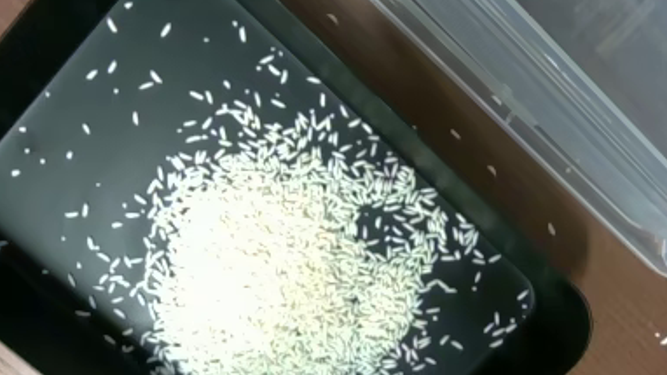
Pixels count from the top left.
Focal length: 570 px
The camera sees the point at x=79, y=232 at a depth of 27.2 cm.
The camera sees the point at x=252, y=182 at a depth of 27.1 cm.
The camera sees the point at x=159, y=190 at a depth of 27.0 cm.
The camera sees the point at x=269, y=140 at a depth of 26.9 cm.
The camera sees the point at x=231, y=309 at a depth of 27.9 cm.
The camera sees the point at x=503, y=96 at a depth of 27.0 cm.
